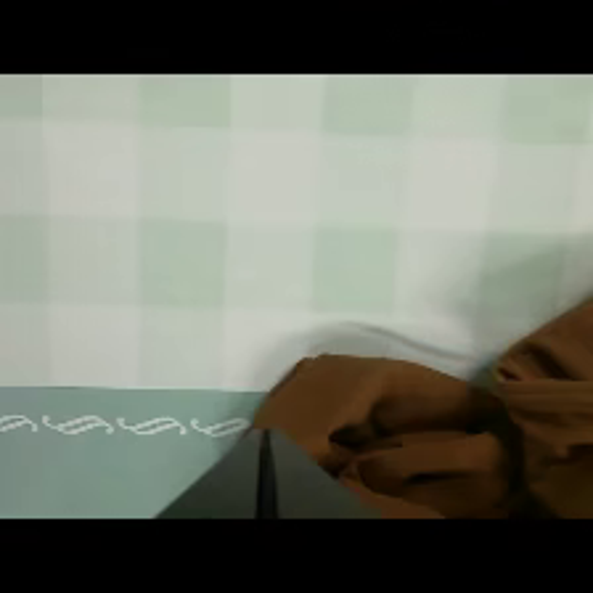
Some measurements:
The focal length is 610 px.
Operator: what is distance of the spot at 183,96 to the camera
Report lengths in centimeters. Digits only.
Robot: 27.4
Operator: the depth at the spot at 266,273, in centimeters? Digits only.
Robot: 29.4
Operator: What's the range from the camera to the spot at 369,146, in centimeters? Digits only.
Robot: 28.4
Operator: What is the distance between the spot at 183,96 and the spot at 454,406, measured point to point, in centimeters? Digits only.
Robot: 18.6
